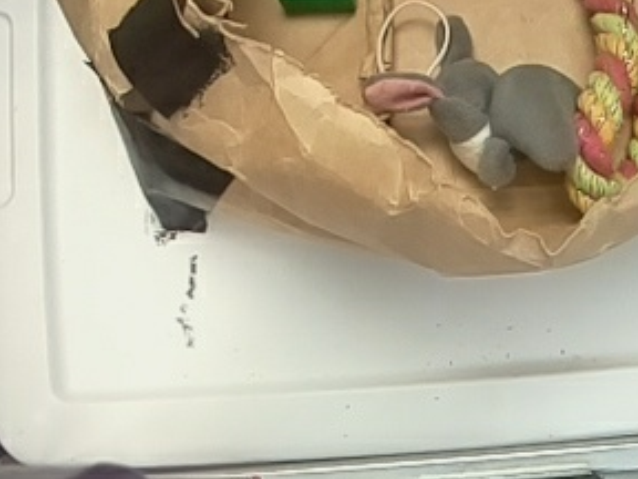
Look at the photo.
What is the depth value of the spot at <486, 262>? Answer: 0.163 meters.
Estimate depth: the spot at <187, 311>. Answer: 0.305 meters.
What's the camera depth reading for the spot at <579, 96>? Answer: 0.253 meters.
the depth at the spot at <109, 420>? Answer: 0.306 meters.
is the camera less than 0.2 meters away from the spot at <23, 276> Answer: No.
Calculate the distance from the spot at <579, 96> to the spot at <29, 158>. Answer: 0.226 meters.
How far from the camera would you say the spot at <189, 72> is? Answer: 0.180 meters.
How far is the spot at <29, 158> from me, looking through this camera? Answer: 0.323 meters.
